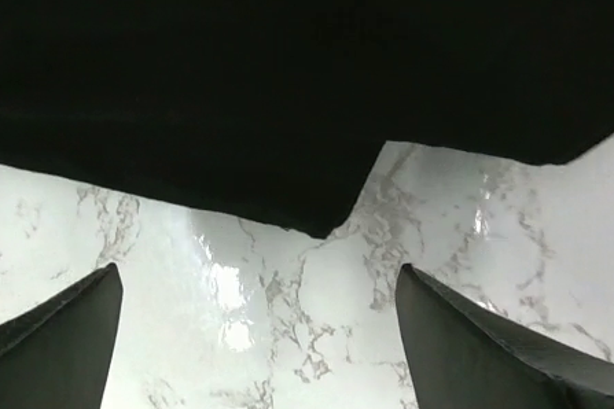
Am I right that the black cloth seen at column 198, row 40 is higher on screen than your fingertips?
Yes.
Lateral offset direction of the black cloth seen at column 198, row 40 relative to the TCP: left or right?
Left.
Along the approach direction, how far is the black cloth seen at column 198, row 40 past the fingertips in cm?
Approximately 6.2 centimeters.
